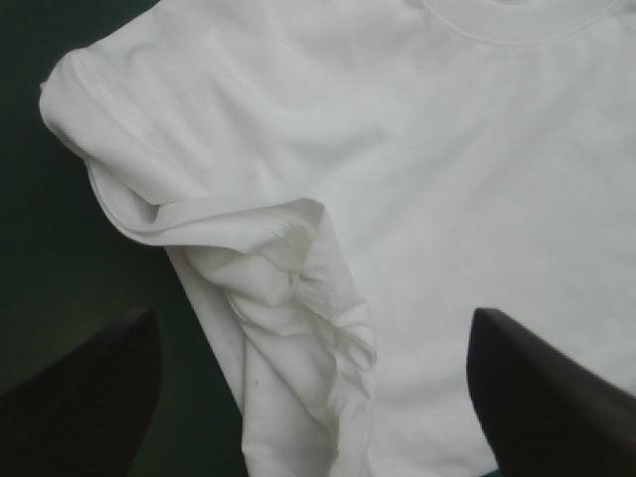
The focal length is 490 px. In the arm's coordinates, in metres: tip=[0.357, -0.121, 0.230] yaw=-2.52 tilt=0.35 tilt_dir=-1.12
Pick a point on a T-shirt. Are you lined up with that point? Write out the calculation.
T-shirt: at (354, 174)
Spot straight below the gripper: (301, 266)
Offset right in the image ≈ 0.031 m
Offset up in the image ≈ 0.049 m
Image right, in the arm's axes = (cos(yaw), sin(yaw)) = (cos(-2.52), sin(-2.52)) = (-0.813, -0.582)
Image up, in the arm's axes = (-sin(yaw), cos(yaw)) = (0.582, -0.813)
Move = offset right * image right + offset up * image up = 0.031 * (-0.813, -0.582) + 0.049 * (0.582, -0.813) = (0.003, -0.058) m
Goal = tip + move = (0.357, -0.121) + (0.003, -0.058) = (0.360, -0.179) m
Distance to move = sqrt(0.003^2 + (-0.058)^2) = 0.058 m
Lined up (within 0.02 m)? 0.058 >= 0.02, so no
